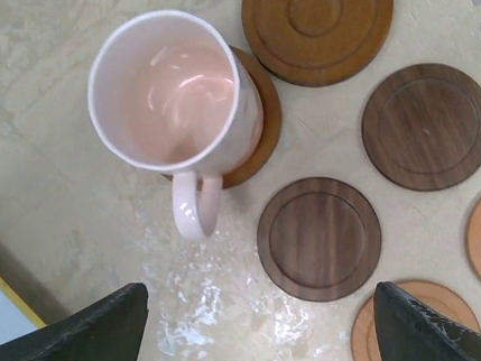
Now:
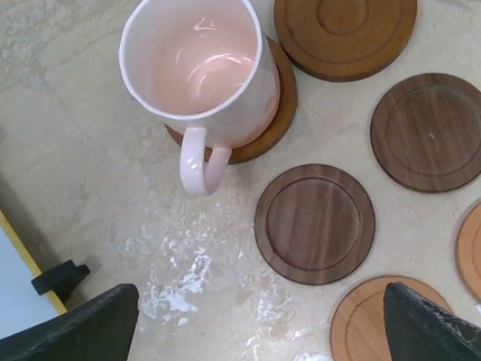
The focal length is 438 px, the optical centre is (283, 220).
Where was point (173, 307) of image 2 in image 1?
[190, 342]
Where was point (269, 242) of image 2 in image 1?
[276, 264]
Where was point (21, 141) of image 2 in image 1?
[3, 195]
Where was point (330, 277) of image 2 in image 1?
[343, 291]
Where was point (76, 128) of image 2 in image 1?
[57, 173]
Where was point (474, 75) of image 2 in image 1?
[462, 60]
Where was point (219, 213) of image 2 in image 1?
[220, 241]
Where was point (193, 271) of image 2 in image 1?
[204, 304]
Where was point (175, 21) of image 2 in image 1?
[141, 58]
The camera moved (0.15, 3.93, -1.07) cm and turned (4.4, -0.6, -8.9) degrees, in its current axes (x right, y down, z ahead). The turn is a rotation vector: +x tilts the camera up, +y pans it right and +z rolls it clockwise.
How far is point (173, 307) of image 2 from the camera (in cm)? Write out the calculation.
Same point in image 1: (190, 342)
Lens distortion: small
Corrected for the turn = (190, 342) rotated by (-4.4, 0.6, 8.9) degrees = (172, 363)
Parallax in y = 363 − 307 = 56 px
Pixels from centre = 363 − 220 = 143 px
Depth = (focal length × move down − pixels from centre × move ahead) ÷ parallax = (438 × 3.93 − 143 × (-1.07)) ÷ 56 = (1721.34 − (-153.01)) ÷ 56 = 1874.35 ÷ 56 = 33.5 cm
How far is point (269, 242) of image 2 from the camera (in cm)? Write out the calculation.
Same point in image 1: (276, 264)
Lens distortion: small
Corrected for the turn = (276, 264) rotated by (-4.4, 0.6, 8.9) degrees = (271, 297)
Parallax in y = 297 − 242 = 55 px
Pixels from centre = 297 − 220 = 77 px
Depth = (focal length × move down − pixels from centre × move ahead) ÷ parallax = (438 × 3.93 − 77 × (-1.07)) ÷ 55 = (1721.34 − (-82.39)) ÷ 55 = 1803.73 ÷ 55 = 32.8 cm
